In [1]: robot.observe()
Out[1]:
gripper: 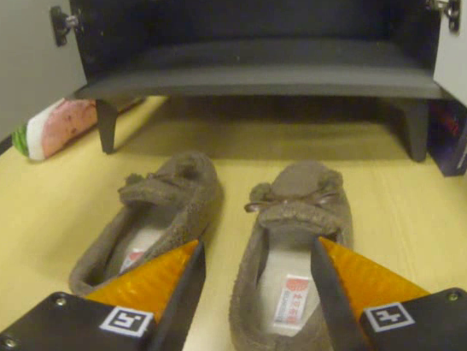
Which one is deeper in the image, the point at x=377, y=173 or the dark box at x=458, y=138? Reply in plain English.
I'd go with the point at x=377, y=173.
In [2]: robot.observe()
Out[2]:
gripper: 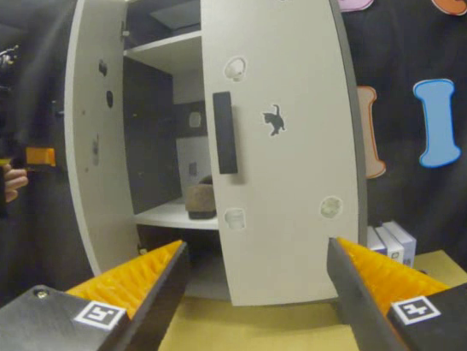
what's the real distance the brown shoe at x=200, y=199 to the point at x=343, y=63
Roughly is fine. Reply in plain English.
Looks like 17 in.
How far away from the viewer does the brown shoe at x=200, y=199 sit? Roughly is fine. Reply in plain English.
Close to 24 in.
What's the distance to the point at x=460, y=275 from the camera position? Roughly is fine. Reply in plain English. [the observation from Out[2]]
I'd estimate 23 in.
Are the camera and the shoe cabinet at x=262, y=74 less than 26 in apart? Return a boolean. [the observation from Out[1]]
True
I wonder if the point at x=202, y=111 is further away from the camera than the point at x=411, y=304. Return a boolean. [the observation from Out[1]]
True
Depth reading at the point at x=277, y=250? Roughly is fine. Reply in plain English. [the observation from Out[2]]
About 20 in.
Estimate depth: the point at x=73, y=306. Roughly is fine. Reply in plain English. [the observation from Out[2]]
Looks like 3 in.
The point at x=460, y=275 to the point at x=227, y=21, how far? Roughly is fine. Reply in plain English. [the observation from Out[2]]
Just about 41 in.
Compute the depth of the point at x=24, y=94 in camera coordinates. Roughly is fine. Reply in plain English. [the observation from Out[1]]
Approximately 9 in.
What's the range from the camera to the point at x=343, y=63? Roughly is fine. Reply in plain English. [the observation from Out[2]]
The depth is 17 in.
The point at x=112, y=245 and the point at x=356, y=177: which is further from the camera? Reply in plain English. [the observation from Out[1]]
The more distant is the point at x=356, y=177.
